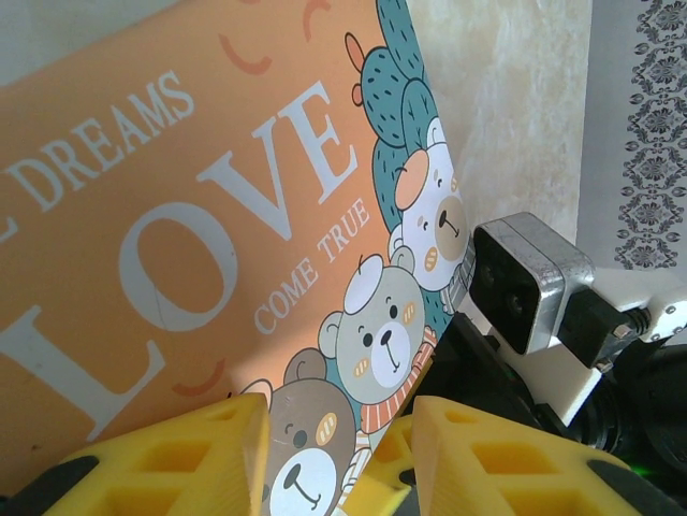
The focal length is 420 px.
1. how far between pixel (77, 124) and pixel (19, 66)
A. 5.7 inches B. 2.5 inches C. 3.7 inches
B
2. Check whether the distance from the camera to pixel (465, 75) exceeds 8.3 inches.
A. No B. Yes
B
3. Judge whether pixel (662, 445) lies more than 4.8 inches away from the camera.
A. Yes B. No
A
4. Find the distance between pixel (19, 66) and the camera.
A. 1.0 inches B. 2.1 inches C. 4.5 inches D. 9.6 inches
C
